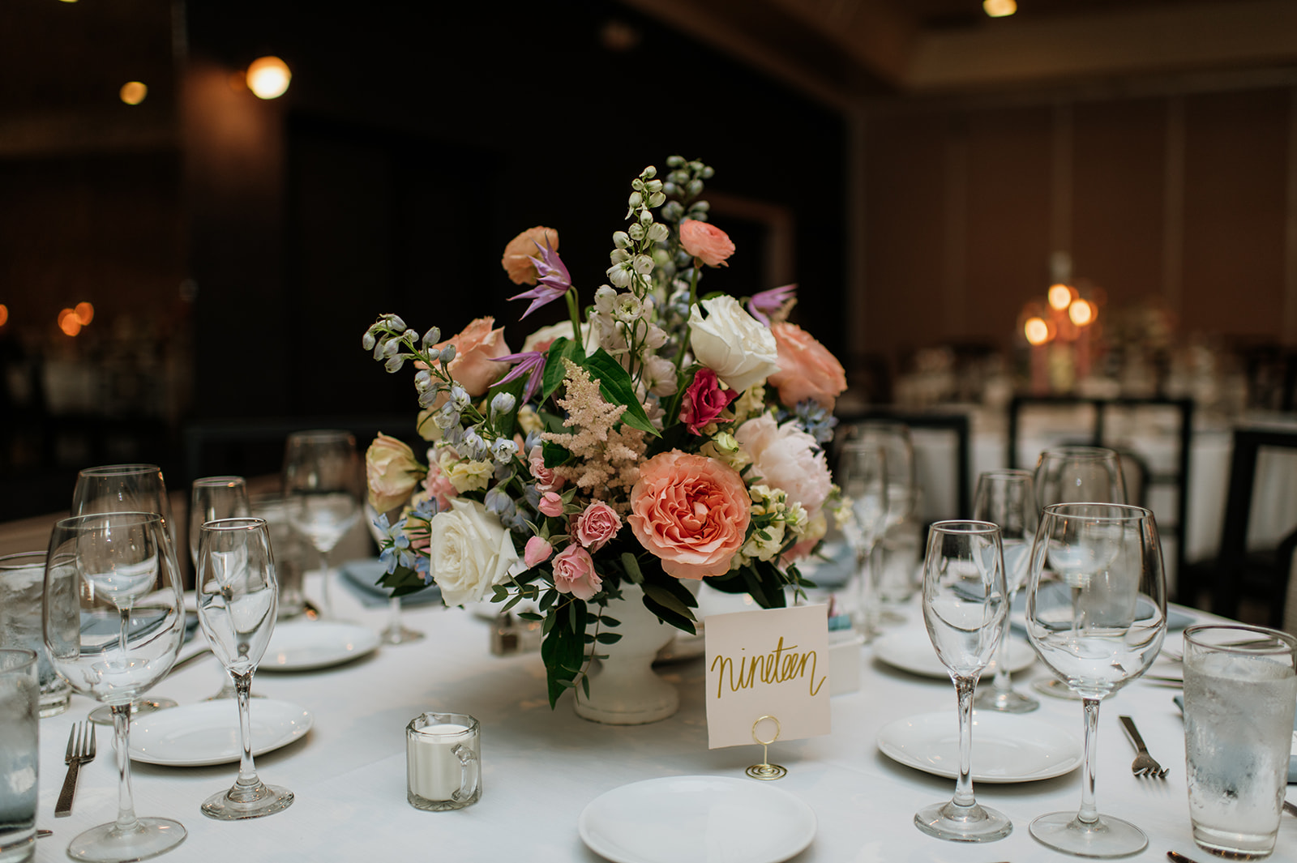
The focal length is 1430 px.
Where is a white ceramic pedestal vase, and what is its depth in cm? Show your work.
Position in the image: (629, 668)
Endpoints: (622, 724), (641, 588)
Size in pixels = sqrt((641 - 622)^2 + (724 - 588)^2) = 137 px
True size: about 10.8 cm
Distance = focal length * true size / size in pixels = 1430 * 10.8 / 137 = 112.7 cm
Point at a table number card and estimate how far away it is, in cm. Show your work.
Position in the image: (767, 674)
Endpoints: (728, 745), (804, 605)
Size in pixels = sqrt((804 - 728)^2 + (745 - 605)^2) = 159 px
True size: about 11.5 cm
Distance = focal length * true size / size in pixels = 1430 * 11.5 / 159 = 103.4 cm
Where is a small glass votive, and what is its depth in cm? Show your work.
Position in the image: (443, 761)
Endpoints: (440, 811), (444, 713)
Size in pixels = sqrt((444 - 440)^2 + (811 - 713)^2) = 98 px
True size: about 6.6 cm
Distance = focal length * true size / size in pixels = 1430 * 6.6 / 98 = 96.3 cm
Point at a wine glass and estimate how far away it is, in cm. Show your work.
Position in the image: (1095, 638)
Endpoints: (1089, 856), (1100, 503)
Size in pixels = sqrt((1100 - 1089)^2 + (856 - 503)^2) = 353 px
True size: about 22.6 cm
Distance = focal length * true size / size in pixels = 1430 * 22.6 / 353 = 91.6 cm
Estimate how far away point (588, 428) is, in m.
1.017
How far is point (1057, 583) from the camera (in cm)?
91.7
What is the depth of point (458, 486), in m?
1.060
